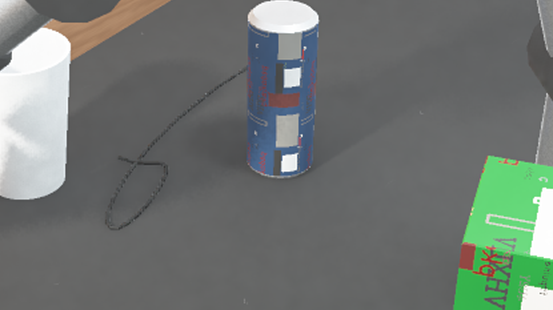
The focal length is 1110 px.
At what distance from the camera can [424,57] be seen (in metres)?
1.06

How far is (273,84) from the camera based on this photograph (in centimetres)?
83.2

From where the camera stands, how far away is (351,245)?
2.652ft

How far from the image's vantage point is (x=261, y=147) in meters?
0.86

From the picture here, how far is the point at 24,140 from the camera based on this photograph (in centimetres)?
81.7

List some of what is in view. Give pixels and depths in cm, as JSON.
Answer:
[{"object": "can", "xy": [281, 88], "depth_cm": 83.3}, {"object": "cup", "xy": [25, 119], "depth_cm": 80.6}]
